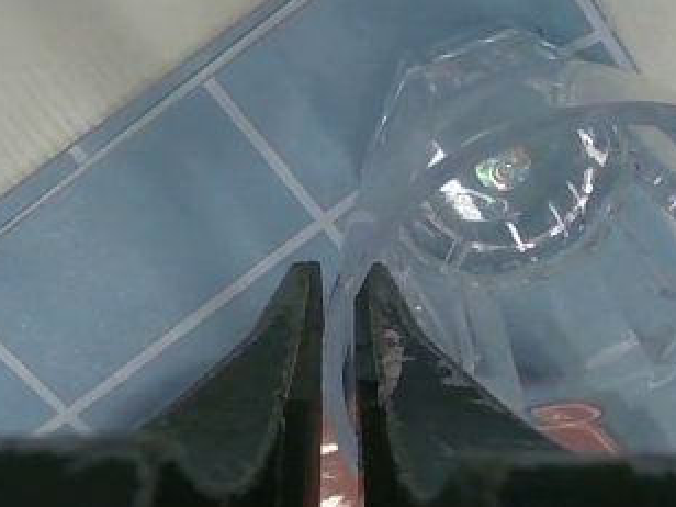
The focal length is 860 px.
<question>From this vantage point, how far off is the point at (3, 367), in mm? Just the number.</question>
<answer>215</answer>
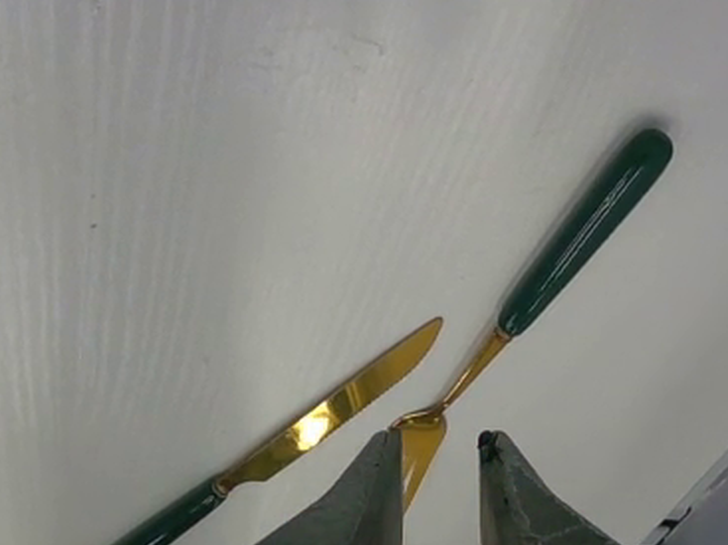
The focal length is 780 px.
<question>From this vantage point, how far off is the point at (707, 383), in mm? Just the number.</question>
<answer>302</answer>
